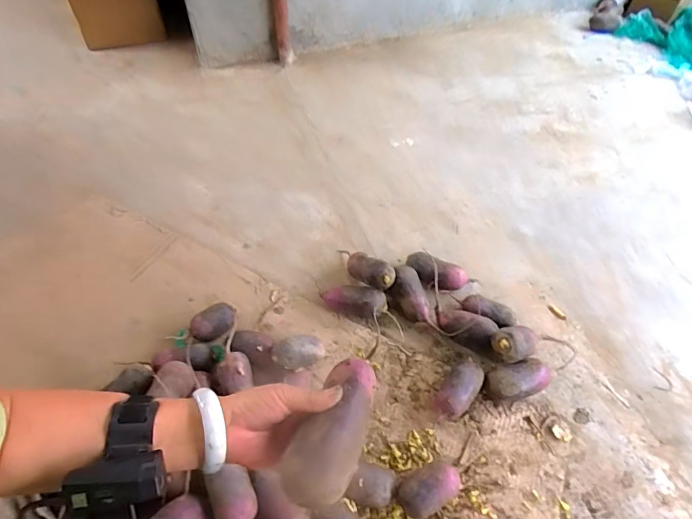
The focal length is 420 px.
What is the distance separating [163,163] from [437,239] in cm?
94.3

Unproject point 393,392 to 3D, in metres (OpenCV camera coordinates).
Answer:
(0.089, 0.247, 0.782)

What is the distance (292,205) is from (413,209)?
31.8 cm

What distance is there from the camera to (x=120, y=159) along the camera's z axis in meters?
1.414

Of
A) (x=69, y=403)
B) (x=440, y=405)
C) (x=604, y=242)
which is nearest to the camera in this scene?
(x=69, y=403)

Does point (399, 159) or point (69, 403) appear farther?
point (399, 159)

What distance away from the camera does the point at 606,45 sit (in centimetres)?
162.8

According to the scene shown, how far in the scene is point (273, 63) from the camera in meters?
1.630

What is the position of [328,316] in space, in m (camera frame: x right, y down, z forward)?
(-0.036, 0.120, 0.880)

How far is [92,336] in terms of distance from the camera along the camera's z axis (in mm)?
882

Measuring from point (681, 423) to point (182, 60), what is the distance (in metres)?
2.054

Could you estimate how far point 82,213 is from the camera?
40.90 inches

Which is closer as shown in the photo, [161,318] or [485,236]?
[161,318]

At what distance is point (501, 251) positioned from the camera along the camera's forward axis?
101.3 centimetres

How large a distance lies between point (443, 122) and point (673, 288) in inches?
28.95

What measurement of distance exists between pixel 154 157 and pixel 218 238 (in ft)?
1.894

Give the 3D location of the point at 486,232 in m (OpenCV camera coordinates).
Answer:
(0.348, -0.066, 1.050)

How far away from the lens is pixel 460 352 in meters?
0.842

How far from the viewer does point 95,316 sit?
0.895 m

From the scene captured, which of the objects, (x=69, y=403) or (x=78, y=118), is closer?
(x=69, y=403)

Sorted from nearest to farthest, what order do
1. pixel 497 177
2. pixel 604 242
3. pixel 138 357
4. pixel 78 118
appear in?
pixel 138 357 < pixel 604 242 < pixel 497 177 < pixel 78 118

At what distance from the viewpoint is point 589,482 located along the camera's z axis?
699 mm

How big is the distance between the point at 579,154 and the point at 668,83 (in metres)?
0.563
